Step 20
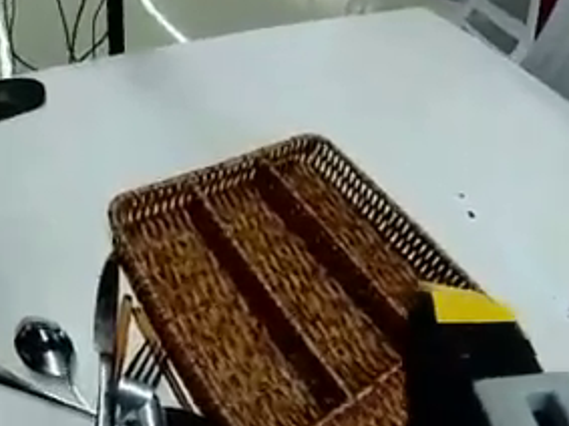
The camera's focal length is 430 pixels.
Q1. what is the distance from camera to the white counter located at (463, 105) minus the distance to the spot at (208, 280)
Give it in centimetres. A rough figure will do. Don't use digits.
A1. Thirty-two centimetres.

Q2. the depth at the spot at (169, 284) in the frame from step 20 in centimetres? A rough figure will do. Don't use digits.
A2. Thirty-seven centimetres.

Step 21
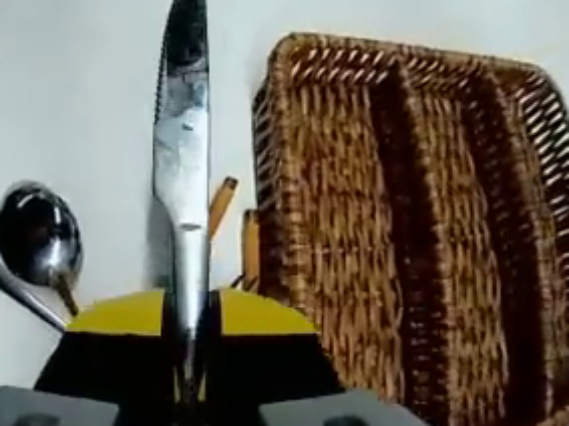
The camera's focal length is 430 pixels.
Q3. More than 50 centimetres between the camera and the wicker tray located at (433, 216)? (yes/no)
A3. No.

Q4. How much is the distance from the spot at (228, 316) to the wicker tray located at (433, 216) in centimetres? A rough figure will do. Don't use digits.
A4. Sixteen centimetres.

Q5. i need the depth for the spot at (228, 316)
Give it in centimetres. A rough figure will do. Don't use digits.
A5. Ten centimetres.

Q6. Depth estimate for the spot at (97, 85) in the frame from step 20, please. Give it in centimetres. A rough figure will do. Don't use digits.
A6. Fifty-five centimetres.

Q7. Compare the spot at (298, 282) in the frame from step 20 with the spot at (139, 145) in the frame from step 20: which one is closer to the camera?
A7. The spot at (298, 282) in the frame from step 20.

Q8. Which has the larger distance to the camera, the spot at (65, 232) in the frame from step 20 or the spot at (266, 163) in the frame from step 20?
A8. The spot at (266, 163) in the frame from step 20.

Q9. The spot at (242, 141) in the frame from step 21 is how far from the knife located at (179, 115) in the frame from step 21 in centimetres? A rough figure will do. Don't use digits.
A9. Fourteen centimetres.

